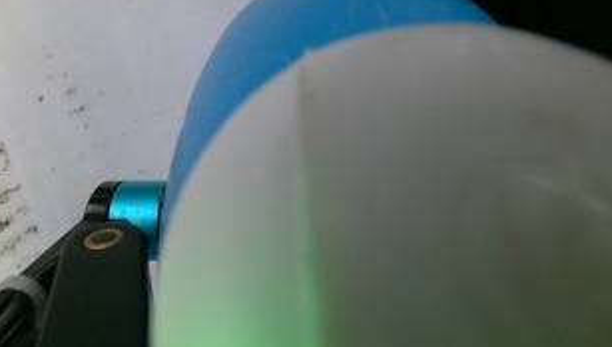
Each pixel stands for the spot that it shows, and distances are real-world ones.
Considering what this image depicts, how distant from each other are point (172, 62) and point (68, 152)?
0.219 ft

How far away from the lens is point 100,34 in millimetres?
216

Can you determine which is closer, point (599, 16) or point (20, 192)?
point (20, 192)

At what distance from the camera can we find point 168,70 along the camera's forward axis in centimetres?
21.6

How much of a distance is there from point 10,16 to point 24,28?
0.40 inches

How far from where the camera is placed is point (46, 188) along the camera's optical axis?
20.6 cm

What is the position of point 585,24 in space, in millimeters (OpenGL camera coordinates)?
(179, 95, -270)

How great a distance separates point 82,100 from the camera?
21.2cm

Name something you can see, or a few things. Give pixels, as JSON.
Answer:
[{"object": "white cap", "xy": [439, 232]}]

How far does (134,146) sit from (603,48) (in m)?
0.29

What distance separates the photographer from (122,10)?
21.8 cm

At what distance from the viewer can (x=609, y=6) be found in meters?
0.27

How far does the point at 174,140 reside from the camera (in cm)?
21.2

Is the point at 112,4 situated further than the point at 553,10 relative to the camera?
No

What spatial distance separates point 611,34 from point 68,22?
32.4 cm

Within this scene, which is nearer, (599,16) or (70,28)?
(70,28)

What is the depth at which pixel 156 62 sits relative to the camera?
216 mm

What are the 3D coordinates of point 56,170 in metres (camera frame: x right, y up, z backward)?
(-0.121, 0.002, -0.207)
